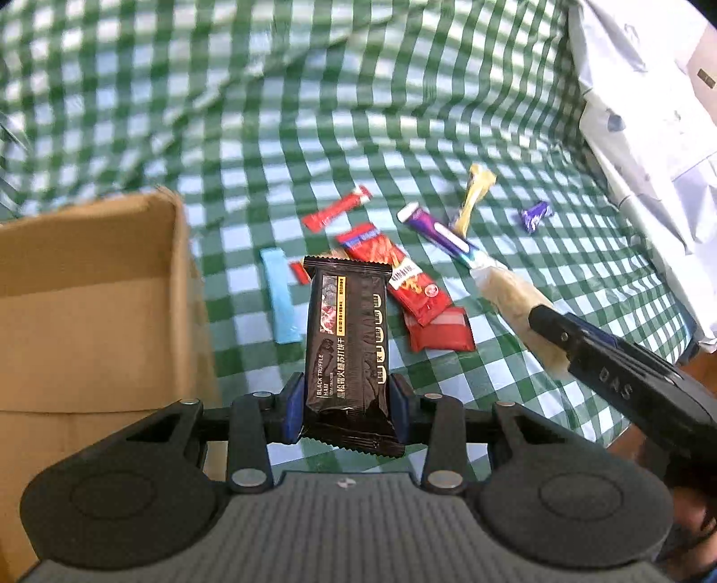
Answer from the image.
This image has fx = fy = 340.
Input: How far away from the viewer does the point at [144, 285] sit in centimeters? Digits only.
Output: 27.9
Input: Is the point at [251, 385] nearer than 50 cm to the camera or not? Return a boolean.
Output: True
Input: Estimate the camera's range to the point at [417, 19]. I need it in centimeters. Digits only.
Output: 40.1
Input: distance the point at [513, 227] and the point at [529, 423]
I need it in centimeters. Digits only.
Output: 46.4
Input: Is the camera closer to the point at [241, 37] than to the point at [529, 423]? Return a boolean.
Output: False
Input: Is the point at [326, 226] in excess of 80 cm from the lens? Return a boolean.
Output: False
